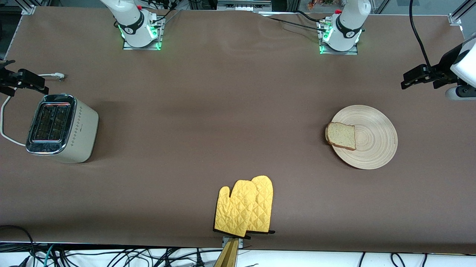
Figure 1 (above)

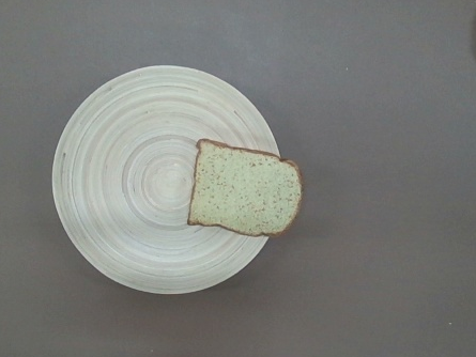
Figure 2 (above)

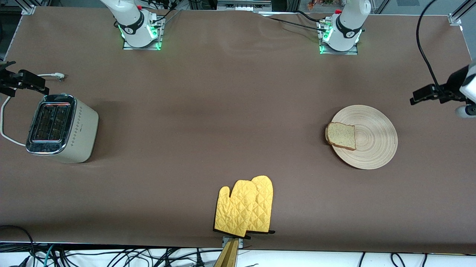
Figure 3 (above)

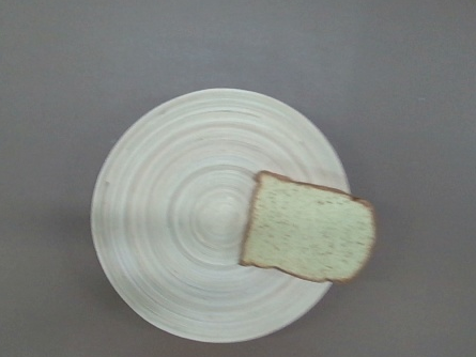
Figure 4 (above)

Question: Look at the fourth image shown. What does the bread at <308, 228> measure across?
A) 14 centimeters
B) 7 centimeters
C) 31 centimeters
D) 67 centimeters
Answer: A

